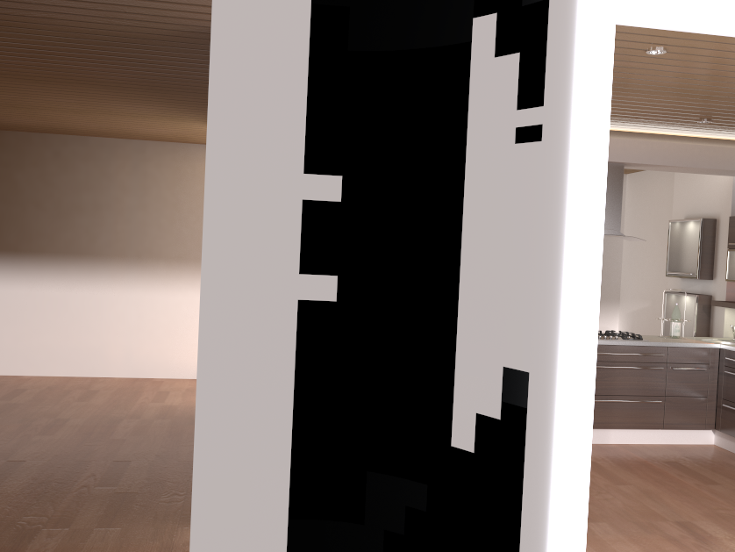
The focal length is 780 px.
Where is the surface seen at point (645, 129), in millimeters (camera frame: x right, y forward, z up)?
(2334, 6488, 1231)

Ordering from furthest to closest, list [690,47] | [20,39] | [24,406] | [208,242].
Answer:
[24,406] > [20,39] > [690,47] > [208,242]

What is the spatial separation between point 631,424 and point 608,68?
14.5 ft

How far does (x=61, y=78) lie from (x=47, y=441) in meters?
2.71

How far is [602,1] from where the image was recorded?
2.94m

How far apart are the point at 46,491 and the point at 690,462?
4745 millimetres

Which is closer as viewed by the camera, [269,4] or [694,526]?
[269,4]

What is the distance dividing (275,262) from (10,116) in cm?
593

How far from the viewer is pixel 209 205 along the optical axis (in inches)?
108

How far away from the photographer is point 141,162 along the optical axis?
29.1 feet

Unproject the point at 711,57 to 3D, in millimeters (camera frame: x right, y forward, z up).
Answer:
(1867, 4178, 1185)

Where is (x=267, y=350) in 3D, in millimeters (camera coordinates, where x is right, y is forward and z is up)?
(-355, 2783, -266)

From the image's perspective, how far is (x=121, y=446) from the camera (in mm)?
5937

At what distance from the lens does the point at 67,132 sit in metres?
8.50

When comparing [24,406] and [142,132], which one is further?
[142,132]

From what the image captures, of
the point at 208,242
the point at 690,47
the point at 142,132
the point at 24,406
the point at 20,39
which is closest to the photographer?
the point at 208,242

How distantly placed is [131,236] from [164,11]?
210 inches

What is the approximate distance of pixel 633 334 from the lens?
678cm

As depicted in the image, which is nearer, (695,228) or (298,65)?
(298,65)

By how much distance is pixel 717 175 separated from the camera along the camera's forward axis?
7566mm

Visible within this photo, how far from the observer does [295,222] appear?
9.13ft

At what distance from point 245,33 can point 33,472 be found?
371cm

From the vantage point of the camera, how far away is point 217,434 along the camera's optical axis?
277 centimetres
